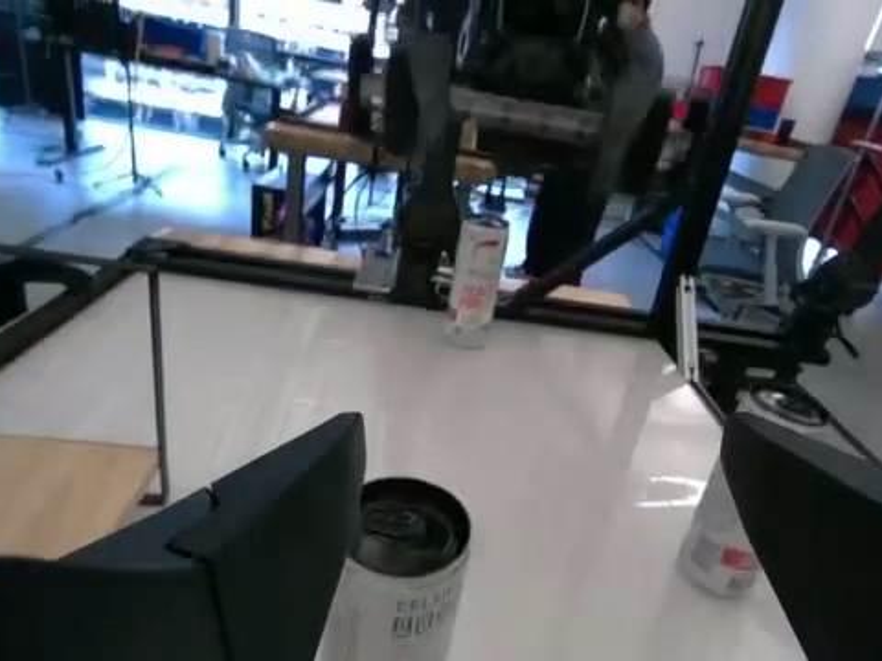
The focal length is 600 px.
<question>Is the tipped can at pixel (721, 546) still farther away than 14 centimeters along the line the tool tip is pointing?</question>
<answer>yes</answer>
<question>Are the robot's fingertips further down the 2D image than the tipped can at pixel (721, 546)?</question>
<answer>no</answer>
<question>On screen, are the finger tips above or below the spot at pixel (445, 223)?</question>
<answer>below</answer>
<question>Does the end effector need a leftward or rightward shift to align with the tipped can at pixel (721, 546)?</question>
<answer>right</answer>
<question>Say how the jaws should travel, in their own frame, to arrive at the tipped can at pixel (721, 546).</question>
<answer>right 16.0 centimeters, down 24.1 centimeters, forward 26.4 centimeters</answer>
